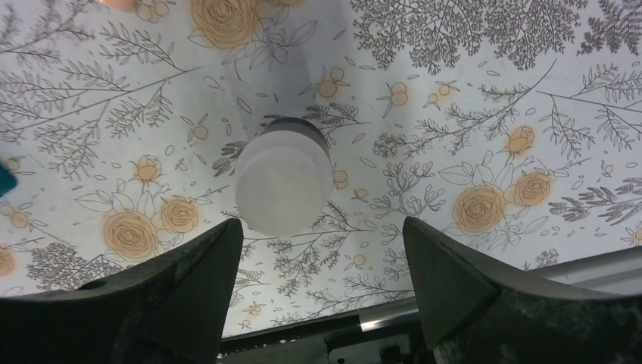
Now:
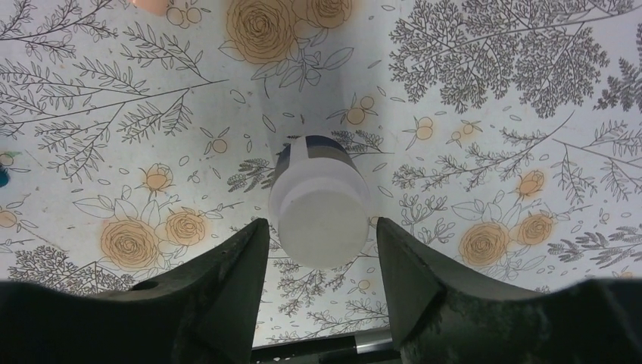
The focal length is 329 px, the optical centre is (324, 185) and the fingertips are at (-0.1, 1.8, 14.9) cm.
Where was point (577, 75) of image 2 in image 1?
[553, 21]
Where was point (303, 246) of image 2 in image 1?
[268, 221]
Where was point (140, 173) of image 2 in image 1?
[131, 165]
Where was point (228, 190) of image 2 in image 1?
[214, 175]
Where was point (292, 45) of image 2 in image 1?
[257, 26]
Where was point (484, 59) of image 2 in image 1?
[450, 16]
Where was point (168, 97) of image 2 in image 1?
[147, 90]
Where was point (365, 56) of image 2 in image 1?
[328, 28]
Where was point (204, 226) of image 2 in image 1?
[196, 212]
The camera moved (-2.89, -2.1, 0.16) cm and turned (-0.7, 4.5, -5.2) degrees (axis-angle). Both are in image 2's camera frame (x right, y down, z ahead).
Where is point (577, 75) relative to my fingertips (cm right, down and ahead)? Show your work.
In image 1: (553, 21)
Lens distortion: small
Corrected for the turn = (553, 21) rotated by (0.7, -4.5, 5.2) degrees = (531, 44)
Parallax in x = 531 - 577 = -46 px
Pixels from centre = 531 - 324 = 207 px
Depth = (focal length * move right - pixels from centre * move ahead) / parallax = (329 * (-2.89) - 207 * 0.16) / (-46) = (-950.81 - 33.12) / (-46) = -983.93 / (-46) = 21.4 cm
Right of the camera ~ 16.7 cm
Down from the camera ~ -7.3 cm
From the fingertips = (right, down, depth) - fingertips = (16.7, -7.3, 21.4) - (-0.1, 1.8, 14.9) = (16.8, -9.1, 6.5) cm
If I closed now, would that point be between the fingertips? no
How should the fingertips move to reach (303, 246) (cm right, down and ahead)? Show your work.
In image 1: (268, 221)
Lens distortion: small
Corrected for the turn = (268, 221) rotated by (0.7, -4.5, 5.2) degrees = (238, 211)
Parallax in x = 238 - 303 = -65 px
Pixels from centre = 238 - 324 = -86 px
Depth = (focal length * move right - pixels from centre * move ahead) / parallax = (329 * (-2.89) - (-86) * 0.16) / (-65) = (-950.81 - (-13.76)) / (-65) = -937.05 / (-65) = 14.4 cm
Right of the camera = (x - centre x) * depth / focal length = (303 - 324) * 14.4 / 329 = -0.9 cm
Down from the camera = (y - centre y) * depth / focal length = (246 - 185) * 14.4 / 329 = 2.7 cm
From the fingertips = (right, down, depth) - fingertips = (-0.9, 2.7, 14.4) - (-0.1, 1.8, 14.9) = (-0.8, 0.9, -0.5) cm
If I closed now, would that point be between the fingertips? yes
